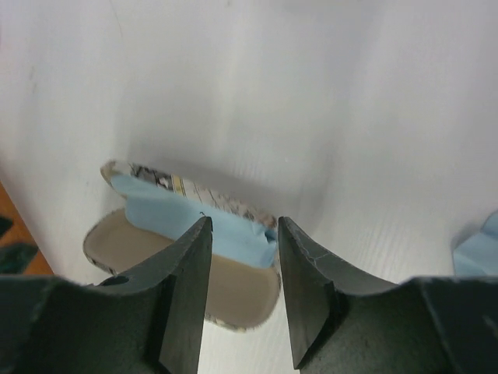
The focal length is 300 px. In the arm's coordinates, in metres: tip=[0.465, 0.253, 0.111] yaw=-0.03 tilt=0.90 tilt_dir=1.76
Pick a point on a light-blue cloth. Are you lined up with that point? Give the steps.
Light-blue cloth: pixel (158, 210)
Where the gripper would land if it went straight down: (277, 207)
Error right in the picture ≈ -0.094 m
Error up in the picture ≈ -0.004 m
Picture right, in the arm's axes = (cos(yaw), sin(yaw)) = (cos(-0.03), sin(-0.03)) = (1.000, -0.030)
Picture up, in the arm's axes = (-sin(yaw), cos(yaw)) = (0.030, 1.000)
Move = error right × picture right + error up × picture up = -0.094 × (1.000, -0.030) + (-0.004) × (0.030, 1.000) = (-0.094, -0.001) m
Goal = tip + move = (0.465, 0.253) + (-0.094, -0.001) = (0.371, 0.252) m
Length of the move = √((-0.094)² + (-0.001)²) = 0.094 m
Lined up (within 0.02 m)? 0.094 ≥ 0.02, so no
